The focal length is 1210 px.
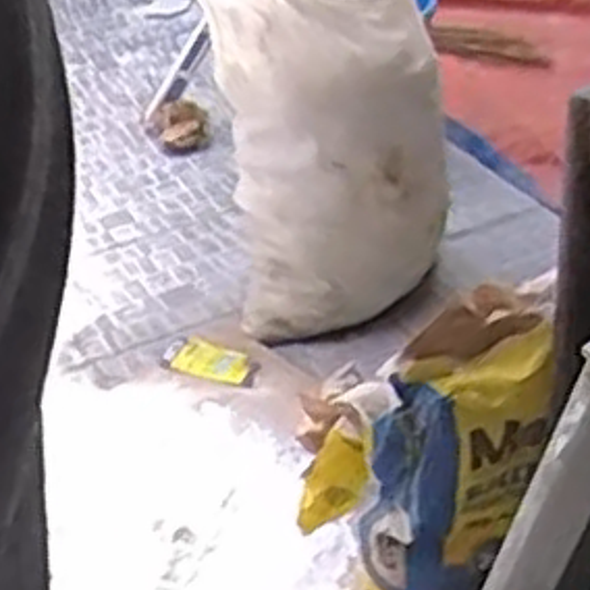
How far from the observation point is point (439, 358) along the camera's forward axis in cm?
107.5

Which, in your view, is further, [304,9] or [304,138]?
[304,138]

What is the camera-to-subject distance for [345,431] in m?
1.30

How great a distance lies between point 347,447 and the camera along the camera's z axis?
129.6 cm

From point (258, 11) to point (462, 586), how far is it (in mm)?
868

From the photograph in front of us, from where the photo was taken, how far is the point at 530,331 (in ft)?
3.57

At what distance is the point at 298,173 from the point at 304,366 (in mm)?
332

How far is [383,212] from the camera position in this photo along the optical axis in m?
1.83

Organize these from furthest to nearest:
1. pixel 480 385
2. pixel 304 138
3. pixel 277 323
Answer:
pixel 277 323 → pixel 304 138 → pixel 480 385

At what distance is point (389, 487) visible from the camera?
4.019ft

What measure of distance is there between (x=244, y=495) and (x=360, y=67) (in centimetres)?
64.1

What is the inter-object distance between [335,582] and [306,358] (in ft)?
1.76

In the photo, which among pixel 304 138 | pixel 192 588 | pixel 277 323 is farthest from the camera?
pixel 277 323

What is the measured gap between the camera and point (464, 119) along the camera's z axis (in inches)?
112.38

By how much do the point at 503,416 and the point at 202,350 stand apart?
1.03 m

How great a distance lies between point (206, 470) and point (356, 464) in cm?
52.1

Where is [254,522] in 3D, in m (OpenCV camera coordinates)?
(-0.057, 0.312, 1.686)

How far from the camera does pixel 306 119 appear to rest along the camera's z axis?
5.940ft

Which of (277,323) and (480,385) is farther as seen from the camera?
(277,323)

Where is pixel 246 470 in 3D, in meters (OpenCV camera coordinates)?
(-0.072, 0.254, 1.776)

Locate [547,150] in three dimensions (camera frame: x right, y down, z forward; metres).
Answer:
(0.520, -0.299, 2.523)

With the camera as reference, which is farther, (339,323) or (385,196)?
(339,323)

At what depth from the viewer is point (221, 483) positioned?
1.76 m
